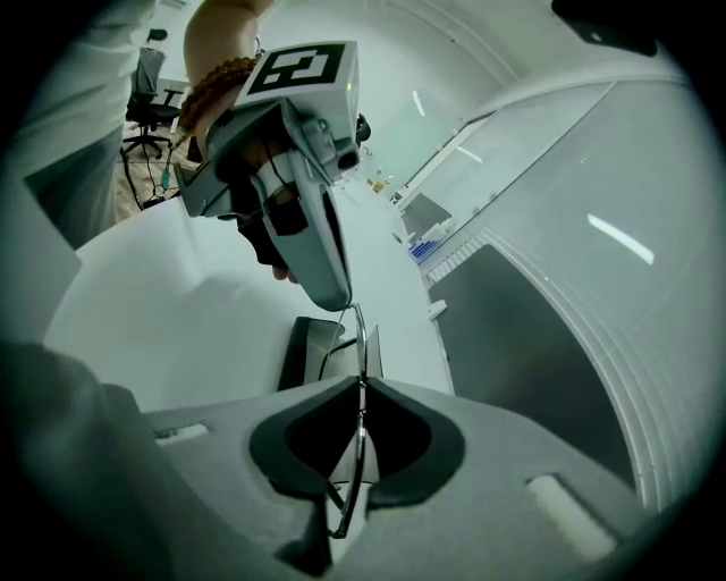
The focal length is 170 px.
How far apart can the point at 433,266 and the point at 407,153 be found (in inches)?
89.13

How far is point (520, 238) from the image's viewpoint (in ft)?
1.179

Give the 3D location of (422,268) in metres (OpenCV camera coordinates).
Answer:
(0.236, -0.090, 0.662)

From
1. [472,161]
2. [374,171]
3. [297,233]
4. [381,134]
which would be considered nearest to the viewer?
[297,233]

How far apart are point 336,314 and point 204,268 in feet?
0.571

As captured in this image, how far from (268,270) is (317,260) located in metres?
0.155

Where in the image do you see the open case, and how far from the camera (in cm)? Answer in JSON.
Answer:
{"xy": [303, 353], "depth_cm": 16.7}

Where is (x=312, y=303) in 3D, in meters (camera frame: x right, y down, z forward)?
(-0.068, 0.017, 0.225)

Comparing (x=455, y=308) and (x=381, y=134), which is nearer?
(x=455, y=308)

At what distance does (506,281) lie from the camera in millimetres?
306

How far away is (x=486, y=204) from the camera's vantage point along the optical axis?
531mm

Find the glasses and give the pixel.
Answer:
(359, 339)

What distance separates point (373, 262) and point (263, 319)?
0.309m

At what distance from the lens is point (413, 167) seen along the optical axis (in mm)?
2052

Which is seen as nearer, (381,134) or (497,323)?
(497,323)

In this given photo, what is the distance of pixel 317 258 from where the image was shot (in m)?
0.089

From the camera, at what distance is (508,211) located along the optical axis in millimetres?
430

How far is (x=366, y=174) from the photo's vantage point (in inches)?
54.25

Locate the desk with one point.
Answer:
(170, 300)

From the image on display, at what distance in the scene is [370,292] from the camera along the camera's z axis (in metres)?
0.335
